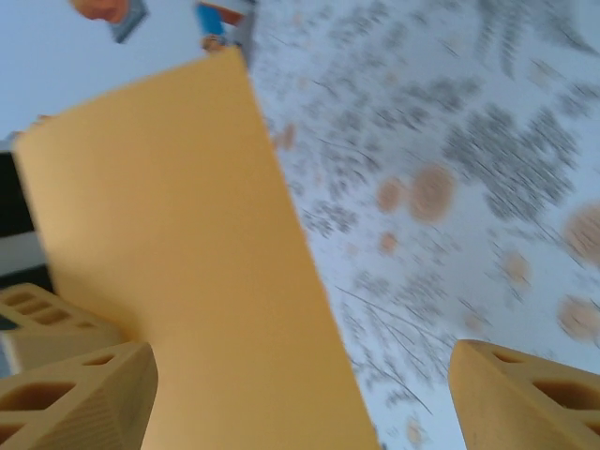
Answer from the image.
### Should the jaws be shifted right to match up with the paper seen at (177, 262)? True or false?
False

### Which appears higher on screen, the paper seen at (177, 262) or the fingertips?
The paper seen at (177, 262)

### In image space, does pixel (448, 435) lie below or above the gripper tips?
Below

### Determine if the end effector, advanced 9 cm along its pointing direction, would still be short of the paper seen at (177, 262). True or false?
False

